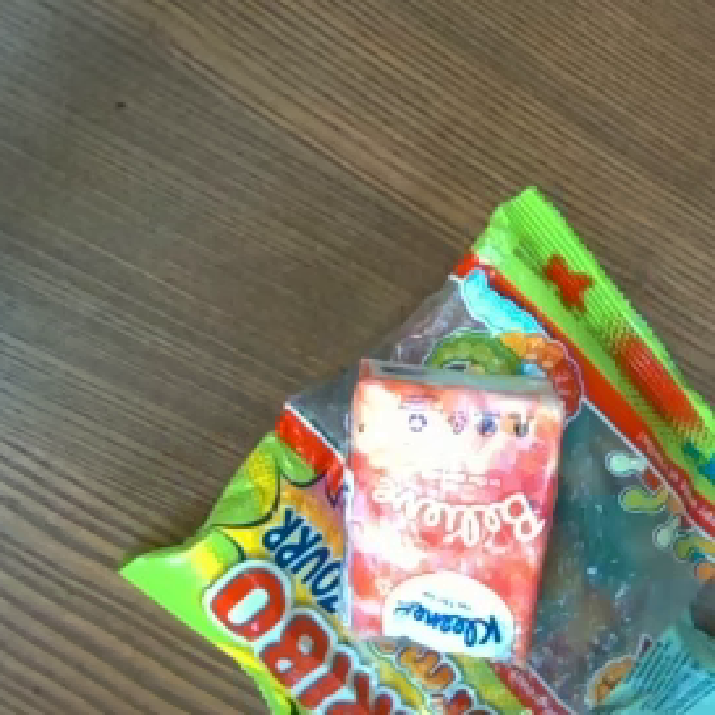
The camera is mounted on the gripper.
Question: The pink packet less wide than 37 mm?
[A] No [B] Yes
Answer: [A]

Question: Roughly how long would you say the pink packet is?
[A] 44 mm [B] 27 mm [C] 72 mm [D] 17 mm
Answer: [C]

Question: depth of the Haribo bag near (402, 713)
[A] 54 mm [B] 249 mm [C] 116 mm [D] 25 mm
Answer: [B]

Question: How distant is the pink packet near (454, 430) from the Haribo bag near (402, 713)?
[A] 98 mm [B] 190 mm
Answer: [A]

